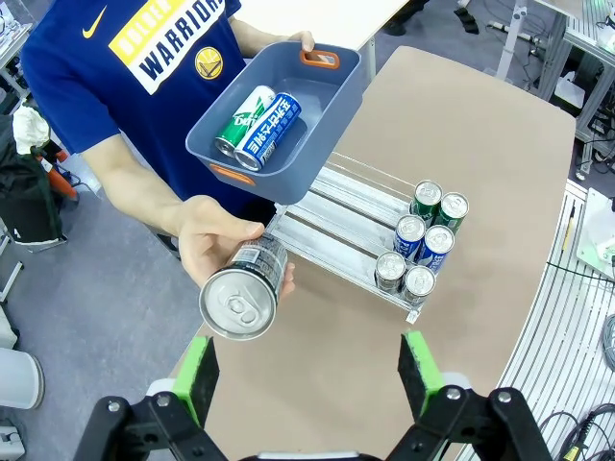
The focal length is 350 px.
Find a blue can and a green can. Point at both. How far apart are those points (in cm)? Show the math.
Blue can: pixel (255, 149), depth ~ 52.2 cm
Green can: pixel (261, 98), depth ~ 55.9 cm
Offset in the image plane ~ 10.1 cm
Depth offset = 55.9 - 52.2 = 3.7 cm
Distance = sqrt(offset in the image plane**2 + depth offset**2) = sqrt(10.1**2 + 3.7**2) = 10.8 cm
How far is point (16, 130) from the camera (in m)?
1.358
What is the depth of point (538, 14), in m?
2.193
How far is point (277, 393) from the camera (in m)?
0.637
